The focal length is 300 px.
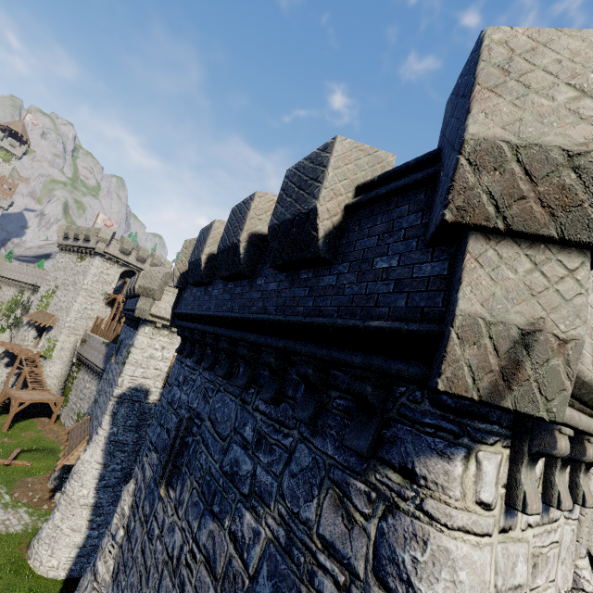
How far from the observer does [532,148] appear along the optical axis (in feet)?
7.34

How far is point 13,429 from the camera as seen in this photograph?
95.7 feet

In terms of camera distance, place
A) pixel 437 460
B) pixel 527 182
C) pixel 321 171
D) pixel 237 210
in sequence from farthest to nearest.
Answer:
1. pixel 237 210
2. pixel 321 171
3. pixel 437 460
4. pixel 527 182

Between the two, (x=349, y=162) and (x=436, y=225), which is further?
(x=349, y=162)

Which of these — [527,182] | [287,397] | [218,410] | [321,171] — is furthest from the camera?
[218,410]

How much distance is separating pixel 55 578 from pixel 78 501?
3.46 m

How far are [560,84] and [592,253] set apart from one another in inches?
52.8

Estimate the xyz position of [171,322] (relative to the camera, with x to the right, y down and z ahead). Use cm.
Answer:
(-437, 93, 1041)

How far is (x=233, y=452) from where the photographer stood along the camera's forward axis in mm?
5285

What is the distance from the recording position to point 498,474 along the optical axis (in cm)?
273

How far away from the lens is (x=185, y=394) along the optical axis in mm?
8203

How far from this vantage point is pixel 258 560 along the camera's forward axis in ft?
12.8

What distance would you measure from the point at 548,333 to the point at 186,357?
850 cm

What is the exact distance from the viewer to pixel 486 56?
97.9 inches

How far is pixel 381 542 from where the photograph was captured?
9.12ft

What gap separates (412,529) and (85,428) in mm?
25149

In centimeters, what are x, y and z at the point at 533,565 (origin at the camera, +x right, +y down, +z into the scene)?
(251, 286, 315)

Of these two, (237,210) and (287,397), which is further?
(237,210)

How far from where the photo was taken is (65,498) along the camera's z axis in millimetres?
16578

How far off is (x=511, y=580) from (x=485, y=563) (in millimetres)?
664

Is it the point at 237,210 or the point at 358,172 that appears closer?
the point at 358,172

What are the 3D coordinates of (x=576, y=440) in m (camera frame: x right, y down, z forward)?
(3.08, 1.58, 3.26)

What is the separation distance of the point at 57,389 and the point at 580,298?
1826 inches
